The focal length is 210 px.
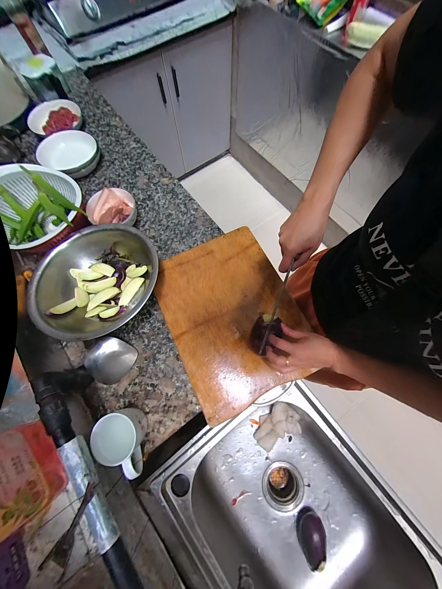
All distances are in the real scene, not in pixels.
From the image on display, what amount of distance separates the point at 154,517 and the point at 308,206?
0.623 m

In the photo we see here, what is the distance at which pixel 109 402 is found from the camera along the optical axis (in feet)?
1.443

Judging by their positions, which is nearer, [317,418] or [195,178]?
[317,418]

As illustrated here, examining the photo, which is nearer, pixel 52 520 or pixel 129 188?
pixel 52 520

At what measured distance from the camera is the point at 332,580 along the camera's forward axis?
1.566 ft

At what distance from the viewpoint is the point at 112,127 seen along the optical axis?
70.5 cm

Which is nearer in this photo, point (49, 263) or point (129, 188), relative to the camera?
point (49, 263)

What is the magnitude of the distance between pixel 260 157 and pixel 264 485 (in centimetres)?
167.4

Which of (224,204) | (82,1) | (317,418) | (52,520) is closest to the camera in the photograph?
(52,520)

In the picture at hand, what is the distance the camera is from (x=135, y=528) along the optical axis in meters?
0.349

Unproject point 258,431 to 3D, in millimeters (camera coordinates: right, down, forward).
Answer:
(104, 377, 564)

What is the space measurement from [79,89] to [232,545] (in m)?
1.495

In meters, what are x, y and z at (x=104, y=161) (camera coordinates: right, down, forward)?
(-0.373, -0.425, 0.657)

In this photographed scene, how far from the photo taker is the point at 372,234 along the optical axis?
23.6 cm

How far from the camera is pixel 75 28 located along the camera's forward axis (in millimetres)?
855

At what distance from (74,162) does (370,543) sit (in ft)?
4.174

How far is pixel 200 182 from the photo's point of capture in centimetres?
162.2

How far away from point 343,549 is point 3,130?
1.438 metres

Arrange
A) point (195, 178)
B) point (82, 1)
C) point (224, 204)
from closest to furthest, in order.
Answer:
1. point (82, 1)
2. point (195, 178)
3. point (224, 204)

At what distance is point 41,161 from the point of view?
59.1 centimetres

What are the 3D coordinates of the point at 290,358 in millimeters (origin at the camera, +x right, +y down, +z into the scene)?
(126, 116, 370)

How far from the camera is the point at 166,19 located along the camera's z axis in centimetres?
94.0

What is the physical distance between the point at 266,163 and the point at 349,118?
126.5cm
